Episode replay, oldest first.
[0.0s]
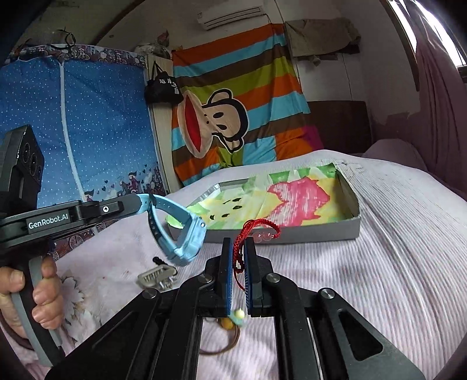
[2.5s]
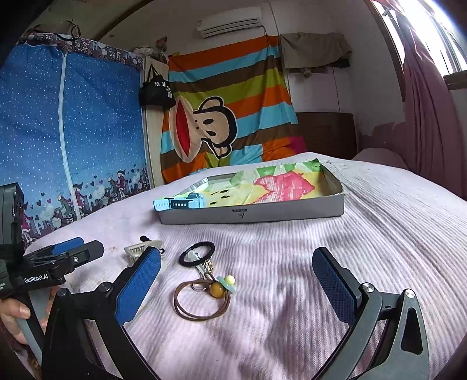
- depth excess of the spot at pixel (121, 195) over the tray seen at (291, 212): 0.761 m
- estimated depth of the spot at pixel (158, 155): 1.517 m
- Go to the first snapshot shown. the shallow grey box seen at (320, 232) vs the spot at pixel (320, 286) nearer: the spot at pixel (320, 286)
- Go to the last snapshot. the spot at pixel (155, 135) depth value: 1.454 m
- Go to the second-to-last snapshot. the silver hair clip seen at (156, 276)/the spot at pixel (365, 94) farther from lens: the spot at pixel (365, 94)
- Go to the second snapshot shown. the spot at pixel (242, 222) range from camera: 0.293 m
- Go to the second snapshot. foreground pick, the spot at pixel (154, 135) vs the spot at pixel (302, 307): the spot at pixel (302, 307)
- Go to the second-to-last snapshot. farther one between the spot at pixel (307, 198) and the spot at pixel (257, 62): the spot at pixel (257, 62)
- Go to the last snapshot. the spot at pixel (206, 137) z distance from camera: 1.529 m
